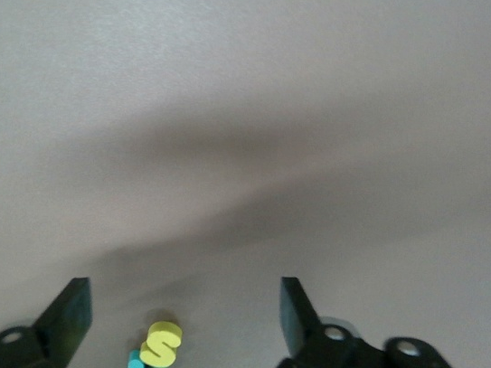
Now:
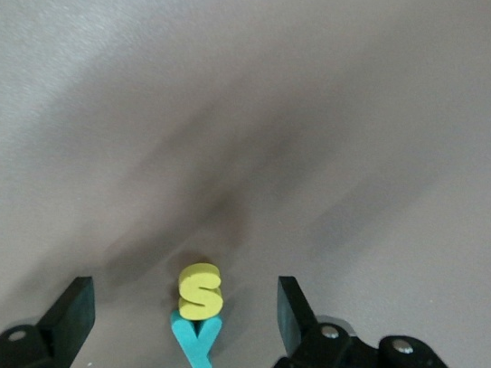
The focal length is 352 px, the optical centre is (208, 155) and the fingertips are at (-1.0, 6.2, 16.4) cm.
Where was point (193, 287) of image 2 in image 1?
[158, 339]
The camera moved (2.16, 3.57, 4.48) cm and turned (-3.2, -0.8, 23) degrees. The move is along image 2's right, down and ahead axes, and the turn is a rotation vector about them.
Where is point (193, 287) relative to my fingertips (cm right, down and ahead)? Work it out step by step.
Match in image 1: (158, 339)
Lens distortion: small
Corrected for the turn = (158, 339) rotated by (3.2, 0.8, -23) degrees = (234, 319)
Parallax in x = 234 - 193 = 41 px
Pixels from centre = 234 - 208 = 26 px
Depth = (focal length · move right - pixels from centre · move ahead) / parallax = (352 · 2.16 - 26 · 4.48) / 41 = (760.32 - 116.48) / 41 = 643.84 / 41 = 15.7 cm
Right of the camera = (x - centre x) · depth / focal length = (193 - 208) · 15.7 / 352 = -0.7 cm
Down from the camera = (y - centre y) · depth / focal length = (287 - 155) · 15.7 / 352 = 5.9 cm
Offset = (right, down, depth) - fingertips = (-0.7, 5.9, 15.7) - (-1.0, 6.2, 16.4) = (0.3, -0.3, -0.7) cm
Would closing now pinch that exact spot? yes
